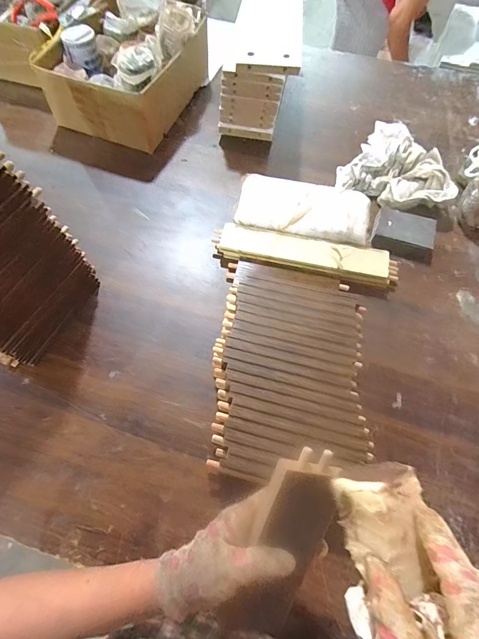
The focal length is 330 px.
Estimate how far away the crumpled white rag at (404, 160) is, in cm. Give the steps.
Edges: (335, 186), (457, 186)
Physical size ~ 24.0 cm
Size in the image = 457 - 335 = 122 px
Depth = focal length * physical size / size in the image = 330 * 24.0 / 122 = 64.9 cm
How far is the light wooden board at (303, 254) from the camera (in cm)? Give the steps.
Edges: (218, 239), (389, 268)
Physical size ~ 29.9 cm
Size in the image = sqrt((389 - 218)**2 + (268 - 239)**2) = 173 px
Depth = focal length * physical size / size in the image = 330 * 29.9 / 173 = 57.0 cm
